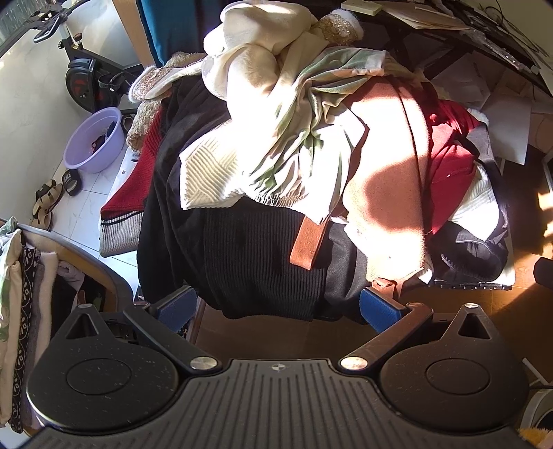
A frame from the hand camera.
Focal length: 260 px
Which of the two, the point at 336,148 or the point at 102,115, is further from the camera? The point at 102,115.
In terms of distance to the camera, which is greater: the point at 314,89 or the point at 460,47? The point at 460,47.
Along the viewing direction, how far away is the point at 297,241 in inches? Approximately 16.0 in.
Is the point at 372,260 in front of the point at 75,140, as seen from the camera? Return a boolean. True
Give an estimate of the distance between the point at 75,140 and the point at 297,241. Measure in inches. Approximately 62.4 in.
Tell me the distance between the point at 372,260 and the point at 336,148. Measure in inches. Approximately 6.7 in.
